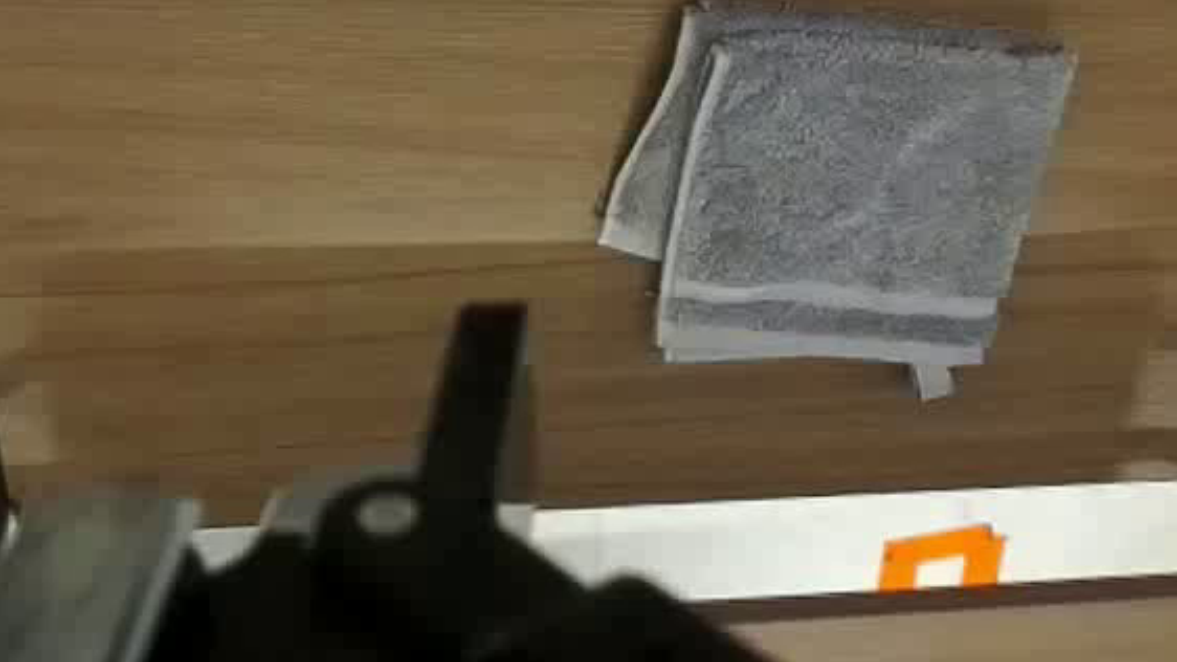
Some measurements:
If I pad the canvas so the grey towel at (x=863, y=168) ends up centred, which side needs the extra padding, left or right?
right
Is the right half of the image free of the grey towel at (x=863, y=168)?
no
